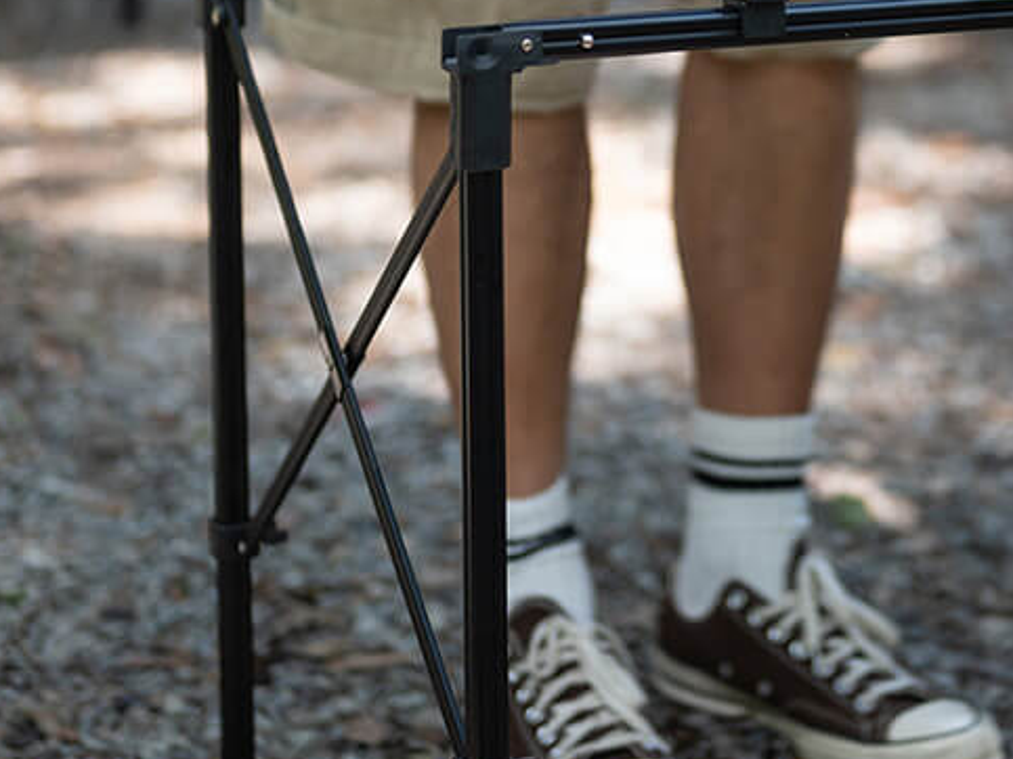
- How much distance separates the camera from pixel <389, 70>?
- 2.54 metres.
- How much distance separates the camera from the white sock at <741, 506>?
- 2.70 metres.
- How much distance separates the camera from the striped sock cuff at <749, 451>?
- 2.69 metres.
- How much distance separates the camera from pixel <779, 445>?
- 2.70 metres.
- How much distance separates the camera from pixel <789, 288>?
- 2.68 metres.
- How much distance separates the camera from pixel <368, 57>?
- 2.55 metres.
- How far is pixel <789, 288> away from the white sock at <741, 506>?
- 0.16 metres.
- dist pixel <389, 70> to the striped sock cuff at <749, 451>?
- 0.40 metres.
